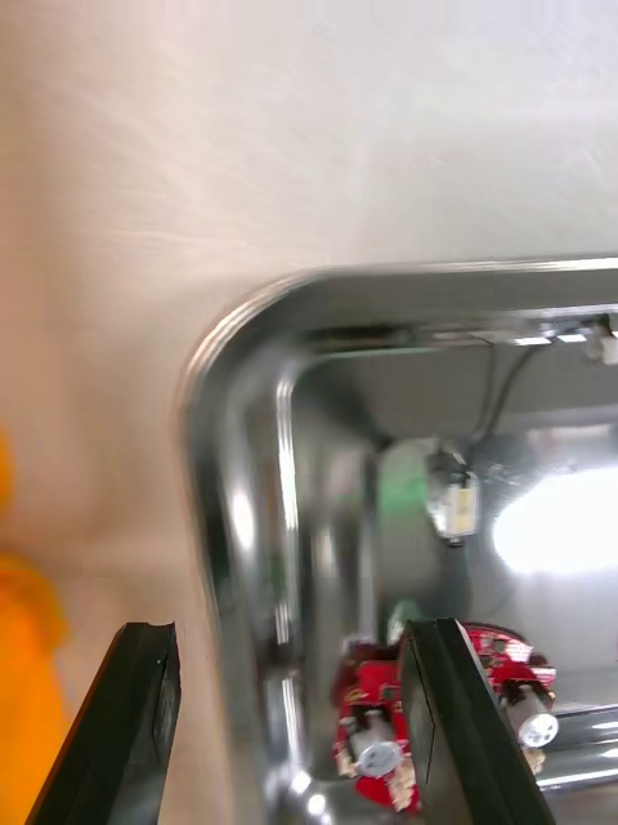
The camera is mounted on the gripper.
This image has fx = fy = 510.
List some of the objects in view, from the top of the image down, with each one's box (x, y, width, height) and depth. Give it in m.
metal tray: [183, 259, 435, 566], 0.156 m
small white connector: [426, 449, 54, 98], 0.161 m
red circuit board: [331, 624, 225, 189], 0.193 m
small white connector: [336, 748, 21, 29], 0.192 m
small white connector: [523, 748, 23, 27], 0.209 m
small white connector: [389, 755, 27, 57], 0.203 m

